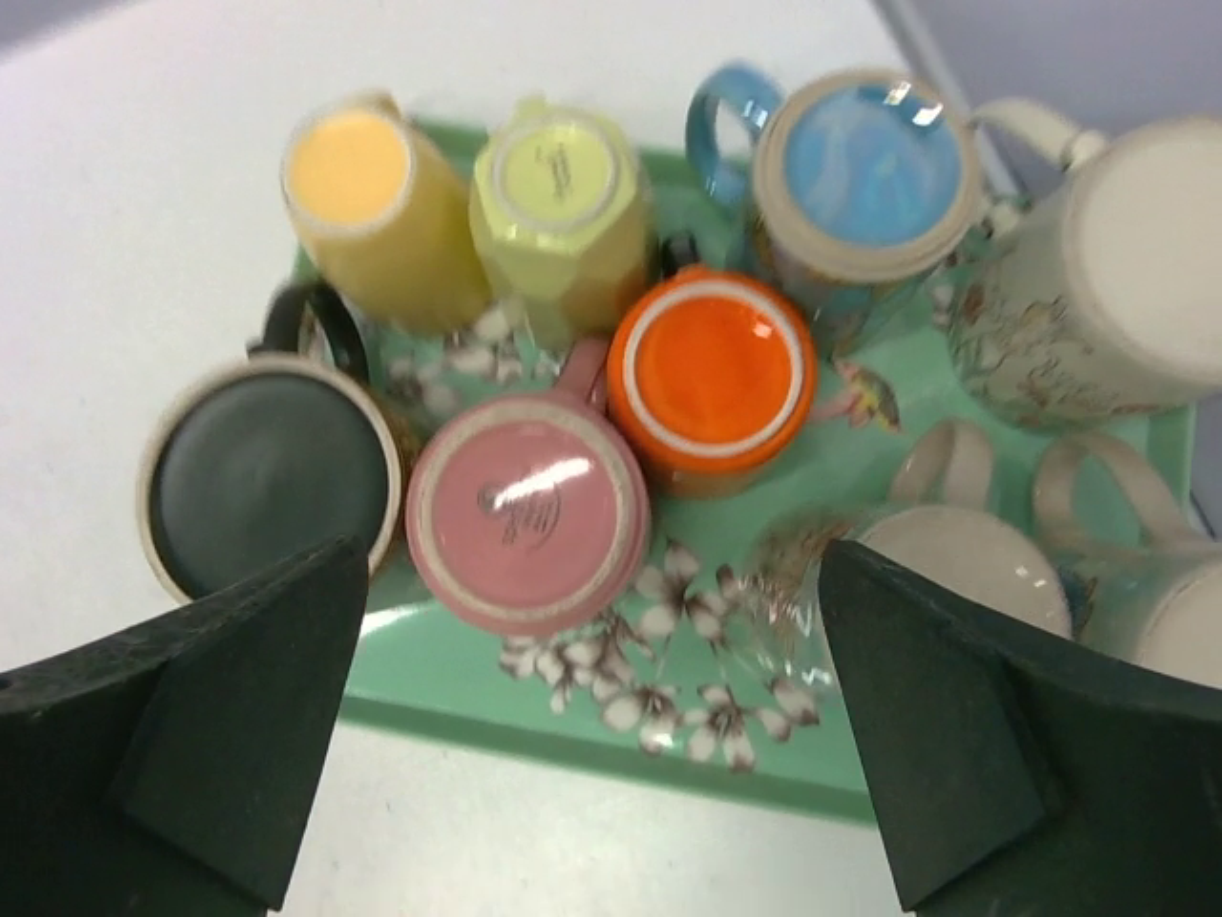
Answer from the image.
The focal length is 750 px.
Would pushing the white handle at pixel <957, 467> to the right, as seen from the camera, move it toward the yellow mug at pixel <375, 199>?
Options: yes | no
no
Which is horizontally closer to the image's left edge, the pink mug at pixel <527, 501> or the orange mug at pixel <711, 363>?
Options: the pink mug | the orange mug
the pink mug
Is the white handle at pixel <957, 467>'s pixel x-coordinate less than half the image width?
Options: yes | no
no
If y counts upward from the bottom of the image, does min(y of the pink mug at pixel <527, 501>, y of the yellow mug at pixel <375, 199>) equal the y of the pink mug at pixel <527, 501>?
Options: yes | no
yes
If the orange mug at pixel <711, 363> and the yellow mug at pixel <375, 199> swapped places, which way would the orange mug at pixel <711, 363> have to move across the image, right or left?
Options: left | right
left
